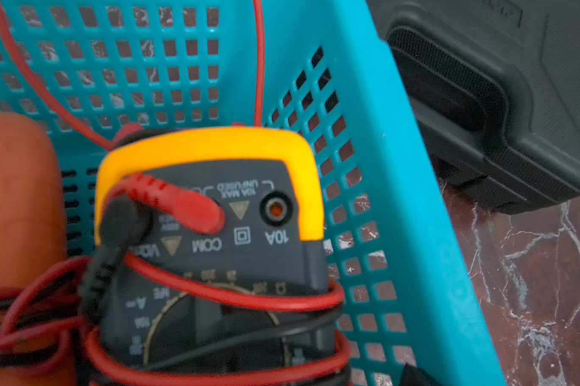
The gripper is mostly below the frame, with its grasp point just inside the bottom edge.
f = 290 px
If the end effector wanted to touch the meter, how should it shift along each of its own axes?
left: 2 mm, then up: 44 mm, then forward: 1 mm
